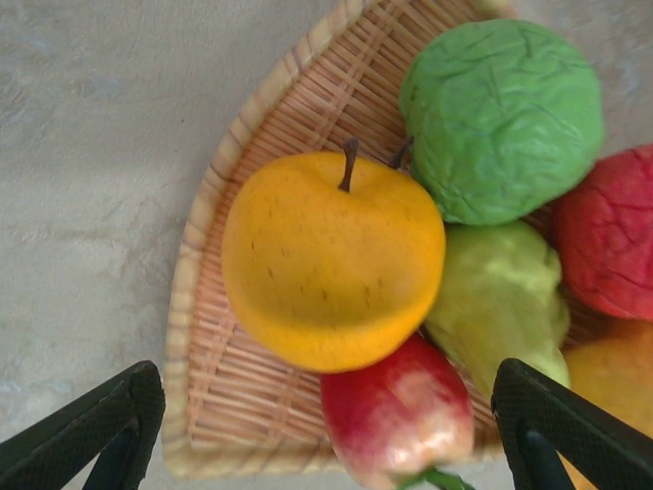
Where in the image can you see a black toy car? not in the image
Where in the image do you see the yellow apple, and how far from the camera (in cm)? (332, 260), 11.0 centimetres
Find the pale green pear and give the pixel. (500, 296)
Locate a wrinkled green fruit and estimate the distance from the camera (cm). (500, 116), 11.4 centimetres
